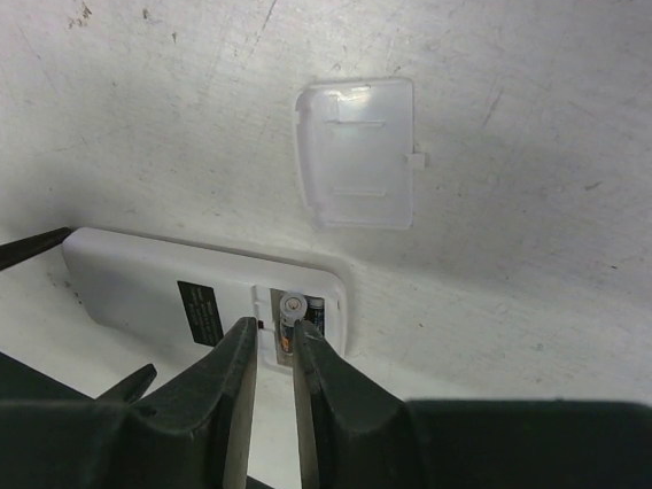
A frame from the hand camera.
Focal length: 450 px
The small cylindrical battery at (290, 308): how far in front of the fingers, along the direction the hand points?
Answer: 21 millimetres
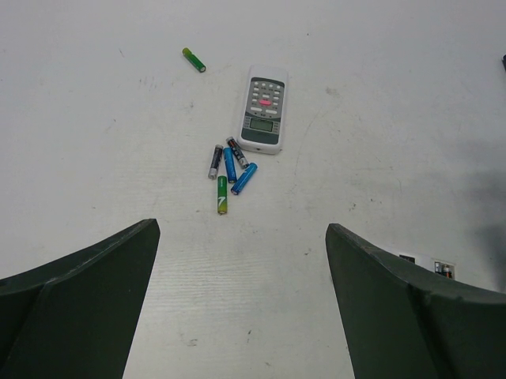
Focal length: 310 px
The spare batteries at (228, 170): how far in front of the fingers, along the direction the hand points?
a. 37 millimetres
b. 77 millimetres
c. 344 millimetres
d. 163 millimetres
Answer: d
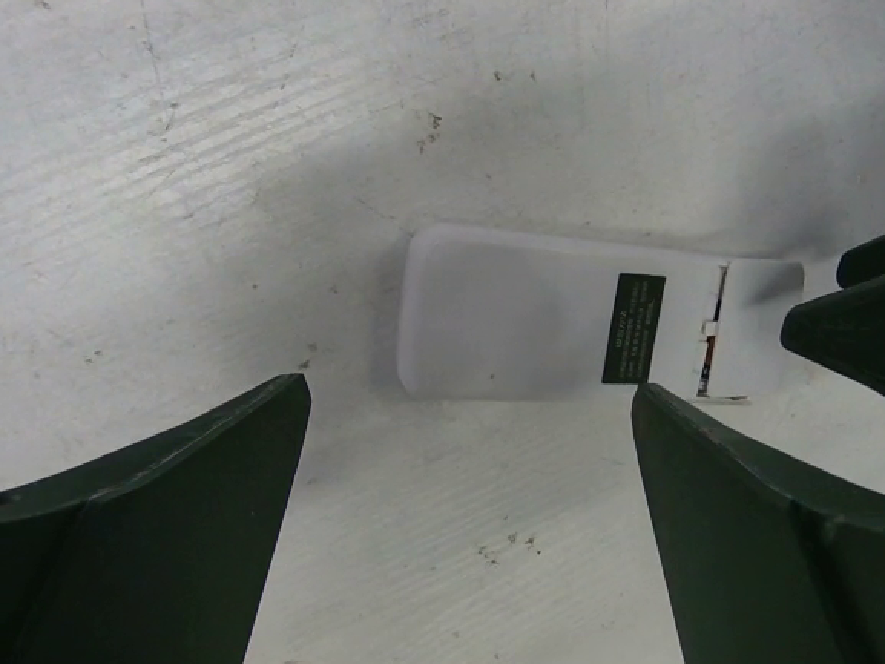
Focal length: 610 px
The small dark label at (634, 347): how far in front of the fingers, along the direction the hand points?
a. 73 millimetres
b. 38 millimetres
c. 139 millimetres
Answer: b
